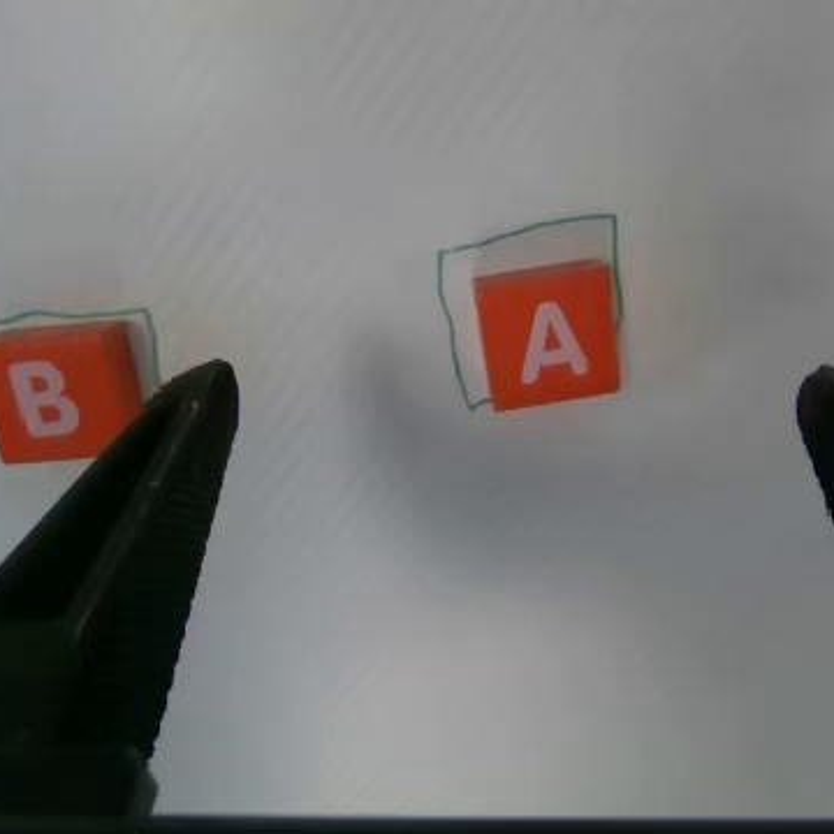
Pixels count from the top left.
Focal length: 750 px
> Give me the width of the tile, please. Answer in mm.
29 mm
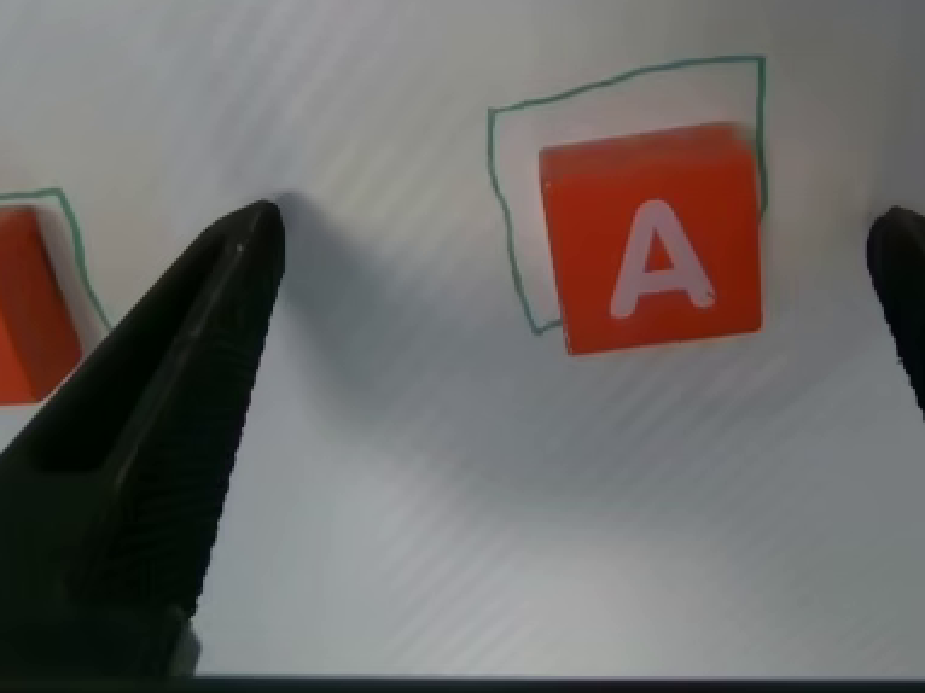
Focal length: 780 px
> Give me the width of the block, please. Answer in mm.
29 mm
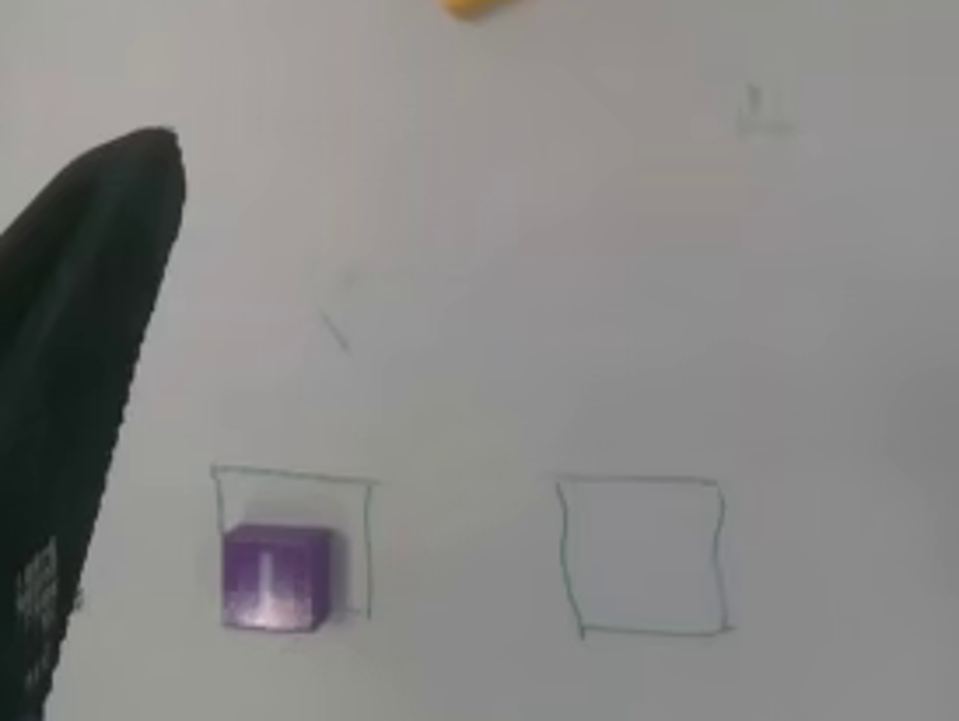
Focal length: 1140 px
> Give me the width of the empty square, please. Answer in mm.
48 mm
